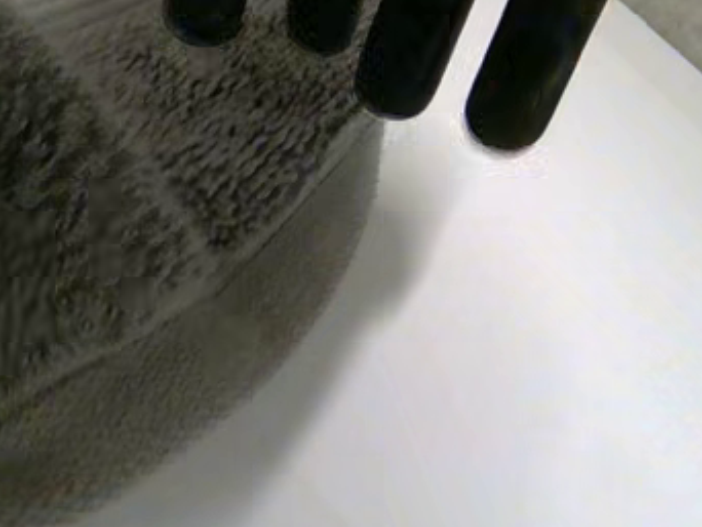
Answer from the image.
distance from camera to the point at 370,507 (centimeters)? The camera is 13.0 centimeters from the point at 370,507.
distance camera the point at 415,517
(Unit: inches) 5.3 inches or so.
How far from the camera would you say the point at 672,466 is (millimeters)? The point at 672,466 sits about 192 millimeters away.
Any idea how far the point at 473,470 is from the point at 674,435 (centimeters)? 7.3 centimeters or so.
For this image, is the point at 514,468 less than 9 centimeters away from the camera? no
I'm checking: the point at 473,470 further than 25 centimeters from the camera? no
